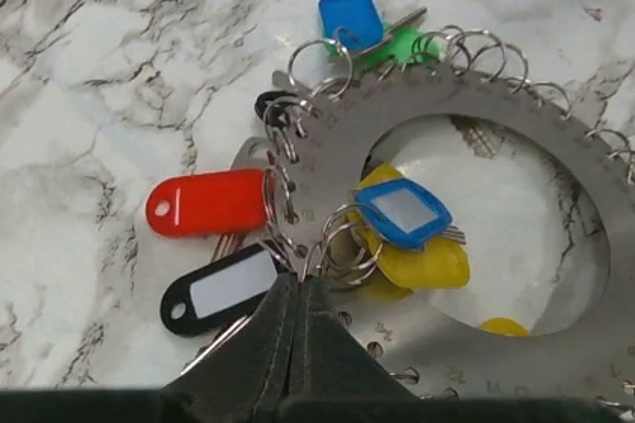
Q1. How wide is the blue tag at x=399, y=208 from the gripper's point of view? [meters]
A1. It's about 0.023 meters across.

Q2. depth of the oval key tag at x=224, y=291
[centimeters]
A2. About 19.6 centimeters.

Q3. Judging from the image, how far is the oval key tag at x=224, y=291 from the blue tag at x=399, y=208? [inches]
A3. roughly 2.6 inches

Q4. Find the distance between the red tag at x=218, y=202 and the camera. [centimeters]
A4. 20.1 centimeters, roughly.

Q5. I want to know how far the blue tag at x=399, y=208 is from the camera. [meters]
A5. About 0.176 meters.

